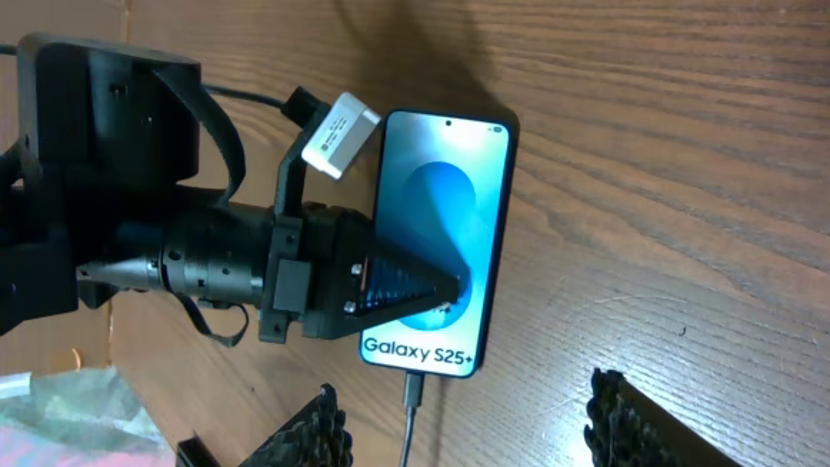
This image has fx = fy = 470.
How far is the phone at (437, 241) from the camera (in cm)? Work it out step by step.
Physical size: about 15.8 cm
Opposite edges: (422, 371), (452, 116)
Size in pixels = sqrt((452 - 422)^2 + (371 - 116)^2) = 257 px
Depth = focal length * physical size / size in pixels = 470 * 15.8 / 257 = 28.9 cm
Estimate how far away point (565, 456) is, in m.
0.257
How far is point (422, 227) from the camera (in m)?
0.283
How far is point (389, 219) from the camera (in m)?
0.287
